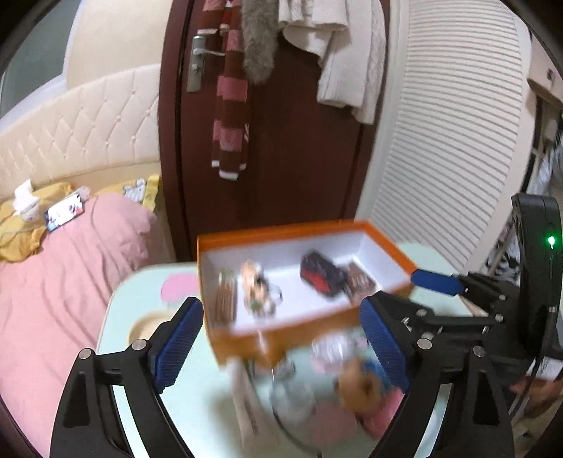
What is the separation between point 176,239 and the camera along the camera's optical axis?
2.593ft

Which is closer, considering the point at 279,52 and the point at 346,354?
the point at 346,354

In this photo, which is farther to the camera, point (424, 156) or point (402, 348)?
point (424, 156)

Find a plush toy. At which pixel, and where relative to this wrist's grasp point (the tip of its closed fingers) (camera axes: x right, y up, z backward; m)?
[362,384], offset (0.069, -0.087, -0.010)

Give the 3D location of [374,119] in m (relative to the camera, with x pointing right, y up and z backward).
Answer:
(0.369, 0.461, -0.695)

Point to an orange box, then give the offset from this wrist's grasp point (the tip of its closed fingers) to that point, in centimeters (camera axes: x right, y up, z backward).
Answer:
[281,231], offset (0.2, 4.3, -12.8)

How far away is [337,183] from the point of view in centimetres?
84.2

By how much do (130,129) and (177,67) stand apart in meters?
0.247

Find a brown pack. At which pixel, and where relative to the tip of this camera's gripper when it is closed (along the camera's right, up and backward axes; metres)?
(358, 282), offset (0.100, -0.021, -0.128)

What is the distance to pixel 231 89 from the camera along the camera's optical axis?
1.587 ft

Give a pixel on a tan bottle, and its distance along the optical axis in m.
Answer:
[225,296], 0.229 m

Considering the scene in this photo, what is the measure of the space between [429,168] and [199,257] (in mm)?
715

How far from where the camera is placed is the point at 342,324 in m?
0.187

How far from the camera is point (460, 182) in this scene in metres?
0.454

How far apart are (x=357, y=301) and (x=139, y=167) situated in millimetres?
737

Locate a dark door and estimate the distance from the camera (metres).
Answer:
(299, 158), 0.742 metres

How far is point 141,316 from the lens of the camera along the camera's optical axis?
0.202m

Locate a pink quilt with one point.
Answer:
(52, 282)

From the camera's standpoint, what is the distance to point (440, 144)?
1.624ft

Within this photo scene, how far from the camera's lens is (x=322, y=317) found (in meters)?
0.163

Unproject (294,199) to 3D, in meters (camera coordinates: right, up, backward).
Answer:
(0.056, 0.150, -0.841)

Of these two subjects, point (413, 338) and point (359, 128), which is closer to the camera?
point (413, 338)

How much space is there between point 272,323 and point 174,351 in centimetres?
16.5
